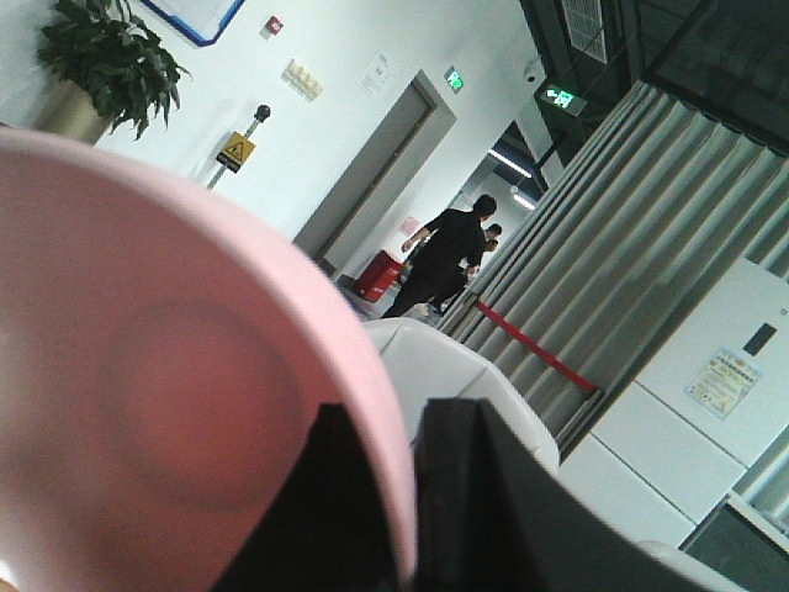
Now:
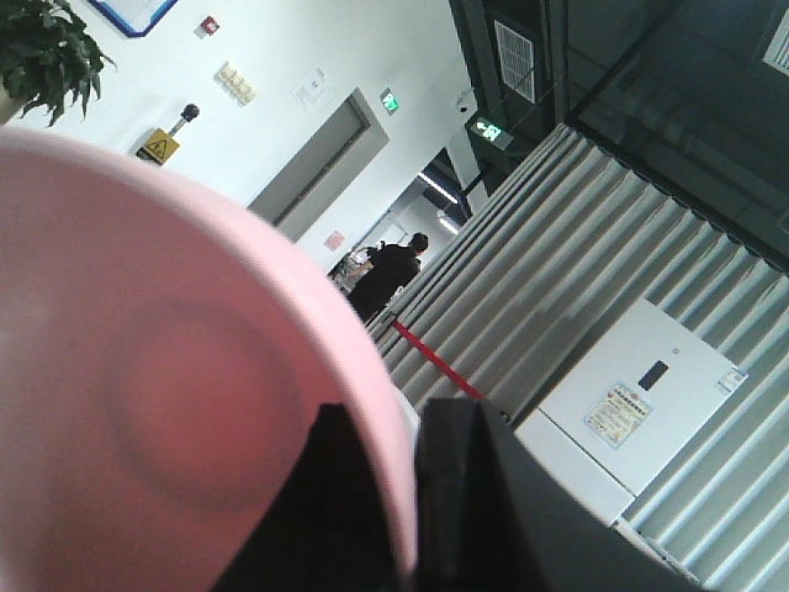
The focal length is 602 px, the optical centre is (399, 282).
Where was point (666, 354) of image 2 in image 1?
[773, 316]
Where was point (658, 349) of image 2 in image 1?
[764, 311]
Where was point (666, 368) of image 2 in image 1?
[774, 330]
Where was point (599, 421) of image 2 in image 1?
[703, 390]
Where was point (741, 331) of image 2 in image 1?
out of view
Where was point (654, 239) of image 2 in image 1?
[750, 195]
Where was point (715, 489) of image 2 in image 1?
out of view
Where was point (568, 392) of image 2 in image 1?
[667, 362]
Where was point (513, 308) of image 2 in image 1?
[599, 280]
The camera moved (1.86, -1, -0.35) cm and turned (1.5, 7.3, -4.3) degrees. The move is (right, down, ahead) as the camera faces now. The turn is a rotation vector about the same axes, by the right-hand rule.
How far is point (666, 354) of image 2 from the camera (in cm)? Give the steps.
In image 1: (773, 316)
Lens distortion: small
Without the rotation = (773, 316) rotated by (-1.5, -7.3, 4.3) degrees = (671, 353)
Shift in x = 671 - 666 = 5 px, too small to triangulate
Depth ~ 289.4 cm
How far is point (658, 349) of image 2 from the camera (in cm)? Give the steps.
In image 1: (764, 311)
Lens distortion: small
Without the rotation = (764, 311) rotated by (-1.5, -7.3, 4.3) degrees = (663, 347)
Shift in x = 663 - 658 = 5 px, too small to triangulate
Depth ~ 291.0 cm
